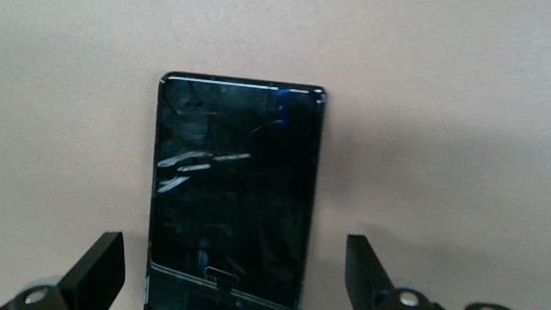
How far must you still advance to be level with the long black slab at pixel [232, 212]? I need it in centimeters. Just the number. 0.6
